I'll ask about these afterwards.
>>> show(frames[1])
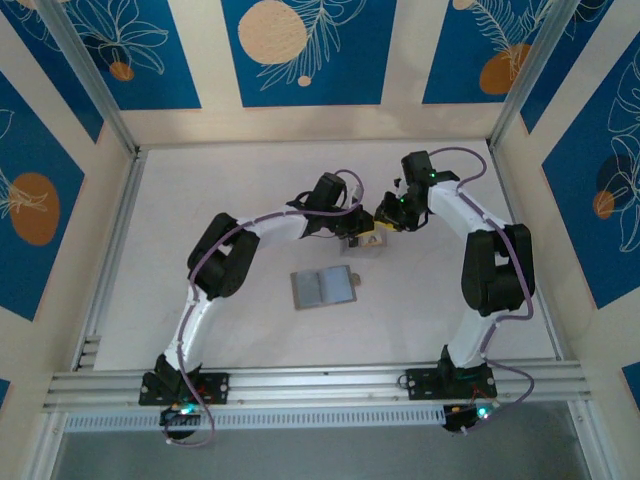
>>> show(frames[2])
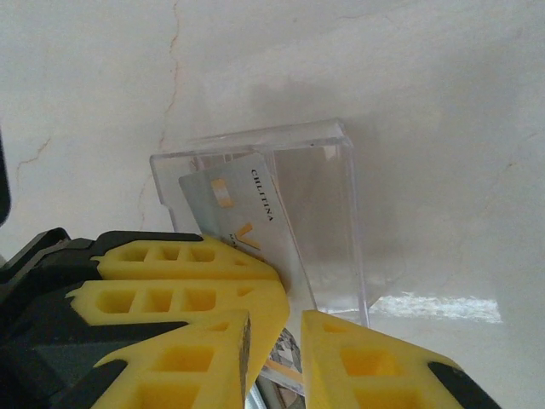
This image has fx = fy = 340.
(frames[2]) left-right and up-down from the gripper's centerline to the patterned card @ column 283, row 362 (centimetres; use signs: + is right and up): +0.3, -4.2
